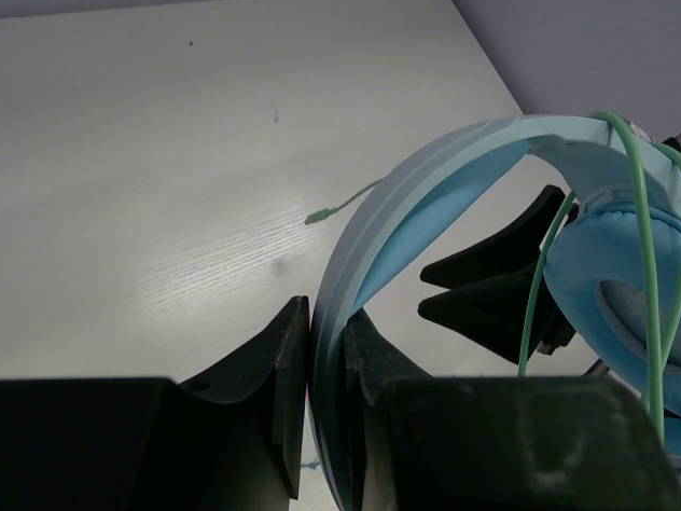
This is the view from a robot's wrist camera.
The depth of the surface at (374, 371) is 8.2 cm.
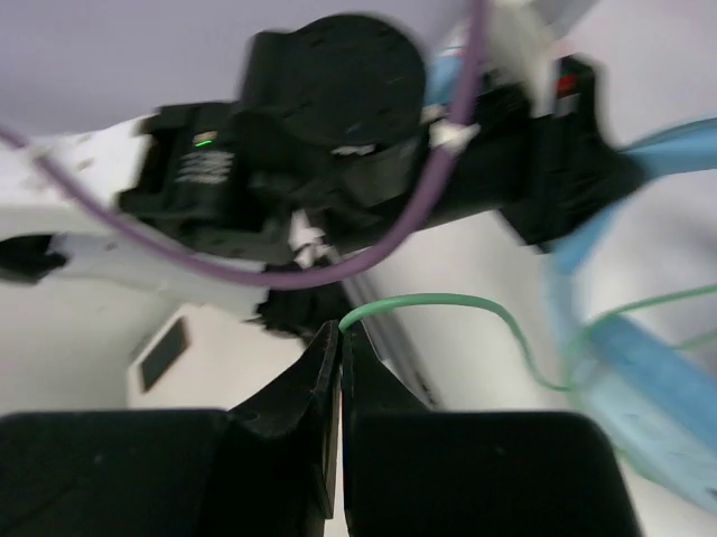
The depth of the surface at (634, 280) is 38.7 cm.
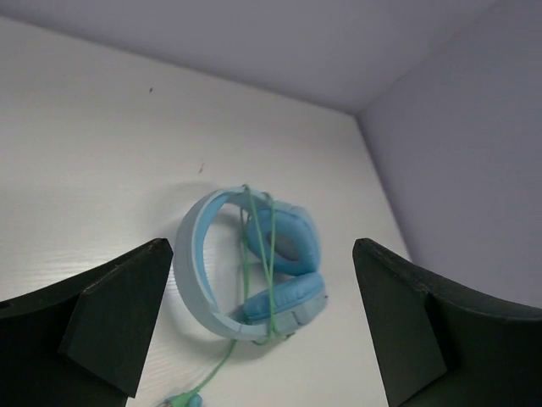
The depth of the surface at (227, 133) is 53.7 cm.
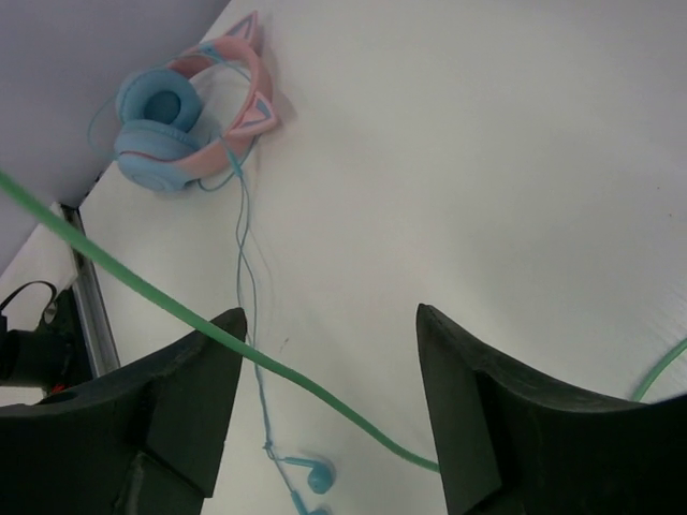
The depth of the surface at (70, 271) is 56.9 cm.
